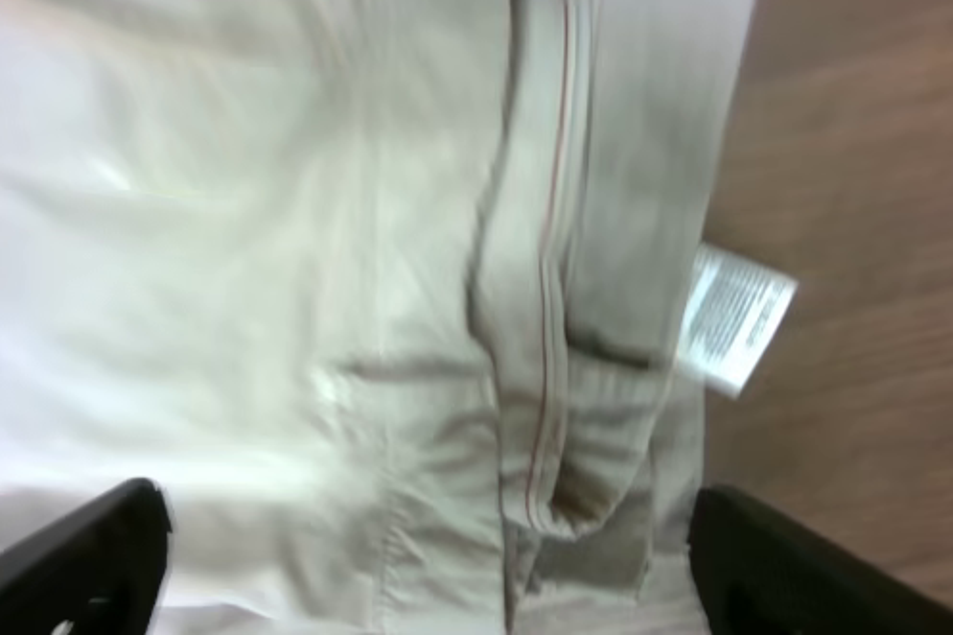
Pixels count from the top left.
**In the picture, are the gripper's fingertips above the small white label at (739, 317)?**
No.

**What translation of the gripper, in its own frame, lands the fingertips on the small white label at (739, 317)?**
The fingertips will meet the small white label at (739, 317) after a gripper-frame move of 101 millimetres to the right, 22 millimetres down and 109 millimetres forward.

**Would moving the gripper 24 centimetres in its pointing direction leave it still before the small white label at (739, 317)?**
No.

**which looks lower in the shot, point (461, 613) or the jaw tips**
Point (461, 613) is lower in the shot.

